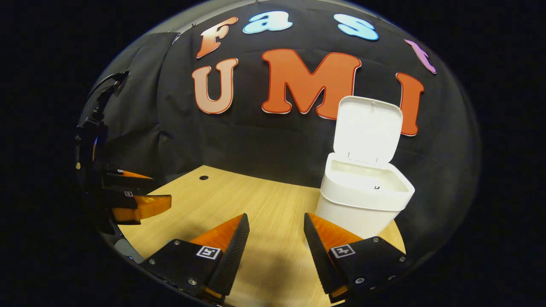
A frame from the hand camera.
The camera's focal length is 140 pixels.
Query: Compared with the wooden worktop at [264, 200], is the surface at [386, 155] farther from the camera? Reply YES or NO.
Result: NO
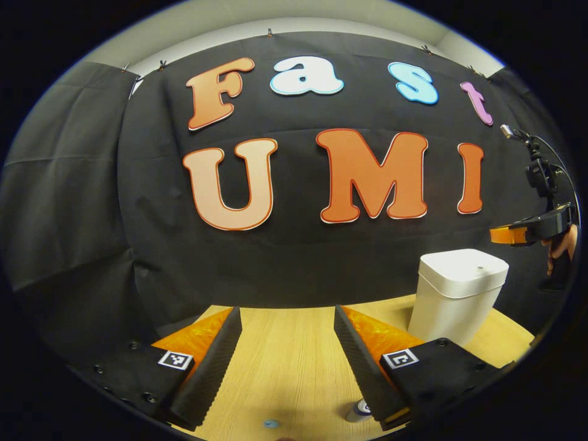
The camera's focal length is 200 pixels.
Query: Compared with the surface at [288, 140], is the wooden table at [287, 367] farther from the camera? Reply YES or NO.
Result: NO
